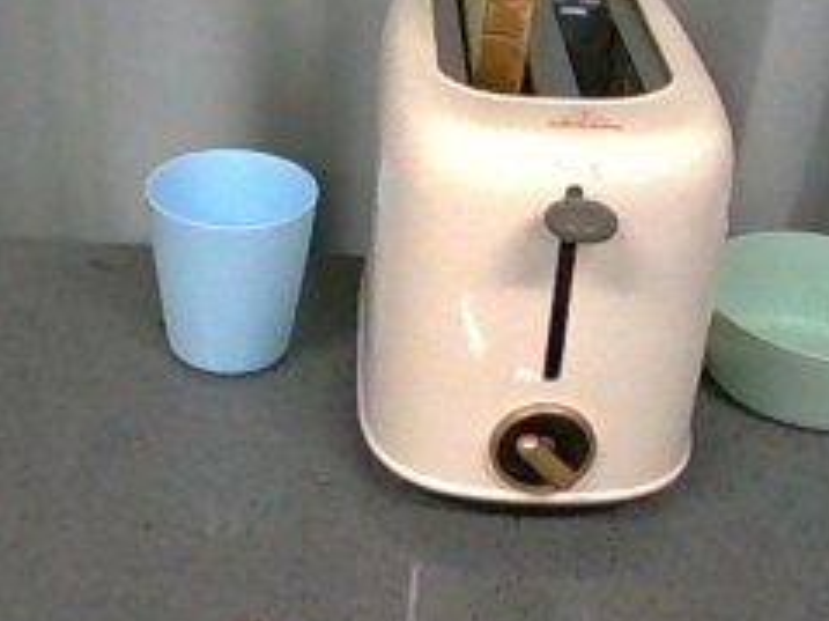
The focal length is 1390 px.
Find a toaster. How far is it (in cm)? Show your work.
Position in the image: (546, 220)
Opposite edges: (374, 220), (720, 249)
Span in pixels = √((720 − 374)² + (249 − 220)²) = 347 px
Real span ≈ 12.7 cm
Depth = focal length × real span / span in pixels = 1390 × 12.7 / 347 = 50.9 cm
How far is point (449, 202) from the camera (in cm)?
49.1
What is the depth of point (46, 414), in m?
0.62
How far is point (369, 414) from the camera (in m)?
0.57
